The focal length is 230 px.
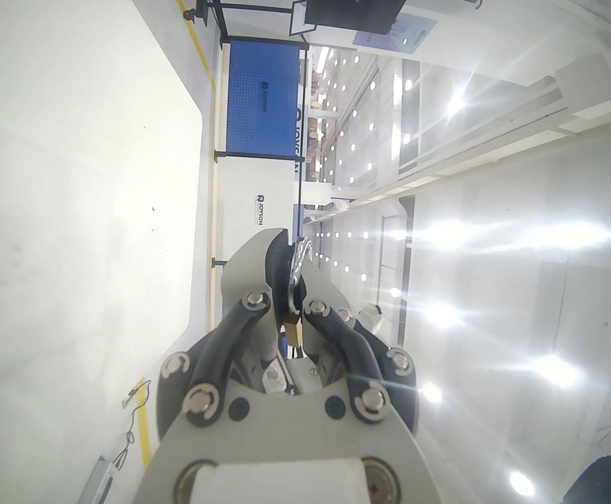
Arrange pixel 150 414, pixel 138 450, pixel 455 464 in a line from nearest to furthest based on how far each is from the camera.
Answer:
pixel 138 450 → pixel 150 414 → pixel 455 464

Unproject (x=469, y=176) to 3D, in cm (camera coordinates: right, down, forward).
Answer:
(325.6, -142.7, 415.3)

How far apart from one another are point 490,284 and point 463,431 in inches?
101.82

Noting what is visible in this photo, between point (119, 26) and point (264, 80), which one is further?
point (264, 80)

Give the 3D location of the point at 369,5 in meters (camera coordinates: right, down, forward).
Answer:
(0.610, -2.066, 1.757)

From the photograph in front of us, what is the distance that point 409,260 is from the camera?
5.291m

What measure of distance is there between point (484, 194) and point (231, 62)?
14.624 feet

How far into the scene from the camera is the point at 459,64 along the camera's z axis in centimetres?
294.0

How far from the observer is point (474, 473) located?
10.909 feet

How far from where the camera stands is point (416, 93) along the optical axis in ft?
16.192

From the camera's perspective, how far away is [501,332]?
3.356 m

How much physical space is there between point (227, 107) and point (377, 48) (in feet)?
6.960

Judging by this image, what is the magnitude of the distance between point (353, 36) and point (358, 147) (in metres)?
4.575

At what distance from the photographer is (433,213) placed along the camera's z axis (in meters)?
4.803

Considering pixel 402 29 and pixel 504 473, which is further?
pixel 504 473

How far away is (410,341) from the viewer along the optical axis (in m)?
4.982

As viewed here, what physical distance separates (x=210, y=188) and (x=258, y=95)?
1319 millimetres

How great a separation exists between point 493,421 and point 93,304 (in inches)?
203.09

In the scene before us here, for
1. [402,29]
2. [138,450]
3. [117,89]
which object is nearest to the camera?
[117,89]

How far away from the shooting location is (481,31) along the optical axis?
2.333m

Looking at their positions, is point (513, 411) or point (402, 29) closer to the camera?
point (402, 29)

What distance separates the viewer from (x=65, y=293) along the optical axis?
0.765ft

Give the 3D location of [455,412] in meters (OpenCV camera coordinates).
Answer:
(2.828, 2.850, 3.830)
